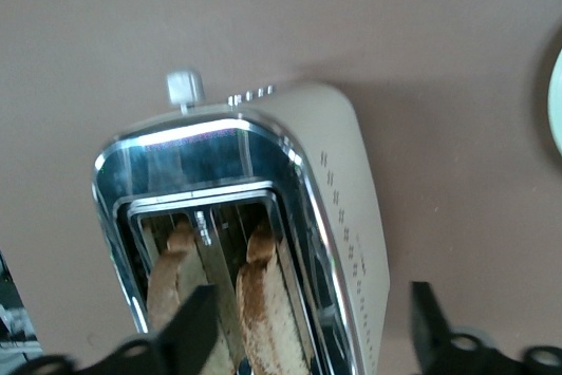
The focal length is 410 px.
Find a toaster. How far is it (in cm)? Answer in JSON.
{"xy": [272, 155], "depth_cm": 22.9}
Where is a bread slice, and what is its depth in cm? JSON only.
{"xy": [272, 342], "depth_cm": 21.5}
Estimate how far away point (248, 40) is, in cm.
40.2
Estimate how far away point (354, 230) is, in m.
0.291
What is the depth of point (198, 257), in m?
0.250
